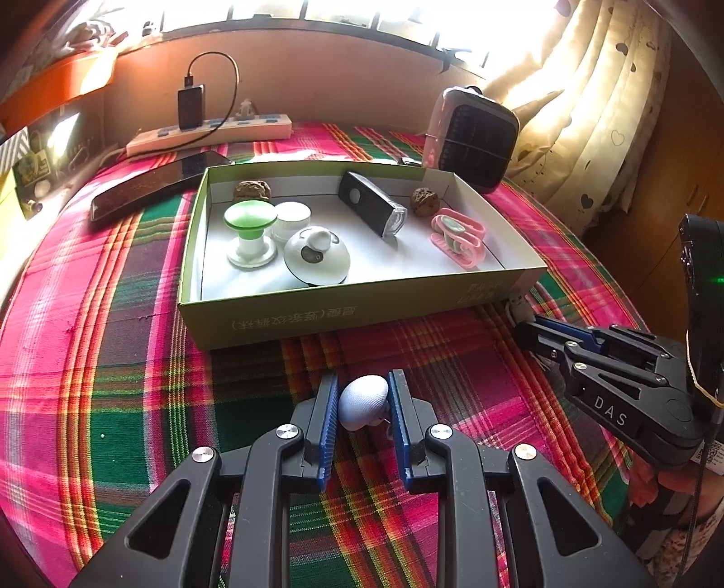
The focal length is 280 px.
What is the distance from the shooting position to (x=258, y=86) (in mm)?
370

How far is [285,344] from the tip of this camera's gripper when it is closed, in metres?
0.042

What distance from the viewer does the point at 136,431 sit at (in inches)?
3.46

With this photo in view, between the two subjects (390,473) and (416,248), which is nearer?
(390,473)

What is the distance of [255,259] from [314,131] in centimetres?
34.5

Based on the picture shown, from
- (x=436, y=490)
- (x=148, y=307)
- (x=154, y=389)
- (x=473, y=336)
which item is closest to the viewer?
(x=436, y=490)

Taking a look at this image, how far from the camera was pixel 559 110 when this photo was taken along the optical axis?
412mm

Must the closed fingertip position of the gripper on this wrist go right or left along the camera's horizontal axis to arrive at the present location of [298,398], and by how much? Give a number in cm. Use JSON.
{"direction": "left", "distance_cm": 2.9}

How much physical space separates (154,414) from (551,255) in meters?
0.392

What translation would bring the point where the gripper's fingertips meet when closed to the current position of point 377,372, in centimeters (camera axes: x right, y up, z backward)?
(0.8, 0.2, -0.8)

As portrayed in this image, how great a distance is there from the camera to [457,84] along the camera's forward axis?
44.1cm

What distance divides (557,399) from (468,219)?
17.0 cm

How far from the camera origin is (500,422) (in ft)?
0.432

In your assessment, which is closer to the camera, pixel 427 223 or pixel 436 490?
pixel 436 490

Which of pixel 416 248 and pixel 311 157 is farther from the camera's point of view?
pixel 311 157

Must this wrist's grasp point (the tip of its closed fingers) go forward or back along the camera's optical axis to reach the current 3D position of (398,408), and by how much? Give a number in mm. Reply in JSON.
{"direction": "back", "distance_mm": 40}

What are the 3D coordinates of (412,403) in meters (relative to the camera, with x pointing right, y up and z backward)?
(0.018, -0.034, -0.094)

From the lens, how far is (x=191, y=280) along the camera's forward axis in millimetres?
118

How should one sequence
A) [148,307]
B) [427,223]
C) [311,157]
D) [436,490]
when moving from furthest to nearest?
[311,157], [427,223], [148,307], [436,490]

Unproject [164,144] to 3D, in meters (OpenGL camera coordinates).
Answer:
(-0.274, 0.228, -0.266)

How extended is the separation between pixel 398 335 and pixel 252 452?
0.347ft

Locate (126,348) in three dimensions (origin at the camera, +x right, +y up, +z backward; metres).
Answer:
(-0.128, -0.022, -0.111)

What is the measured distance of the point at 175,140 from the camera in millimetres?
270

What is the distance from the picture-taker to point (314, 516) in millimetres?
88

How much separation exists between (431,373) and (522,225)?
284mm

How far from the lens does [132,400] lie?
0.096 m

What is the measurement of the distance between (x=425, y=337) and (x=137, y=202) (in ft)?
0.870
